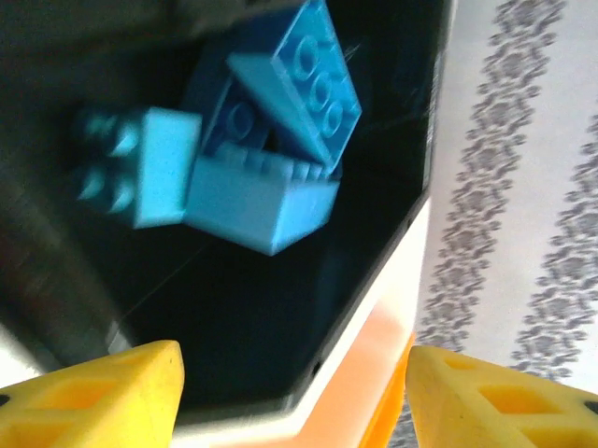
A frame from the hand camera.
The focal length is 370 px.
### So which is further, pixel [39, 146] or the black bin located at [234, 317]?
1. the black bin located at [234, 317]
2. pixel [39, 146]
1

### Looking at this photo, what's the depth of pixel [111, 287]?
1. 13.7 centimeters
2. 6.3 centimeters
1

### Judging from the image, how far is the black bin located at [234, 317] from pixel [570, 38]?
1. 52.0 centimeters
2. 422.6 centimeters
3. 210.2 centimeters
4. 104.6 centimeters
1

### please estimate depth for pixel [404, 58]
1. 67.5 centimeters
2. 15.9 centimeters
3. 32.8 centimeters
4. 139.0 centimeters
2

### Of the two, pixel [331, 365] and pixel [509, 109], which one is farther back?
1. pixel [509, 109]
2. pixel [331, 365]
1

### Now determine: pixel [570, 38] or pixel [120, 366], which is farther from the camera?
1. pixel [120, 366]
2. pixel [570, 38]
2

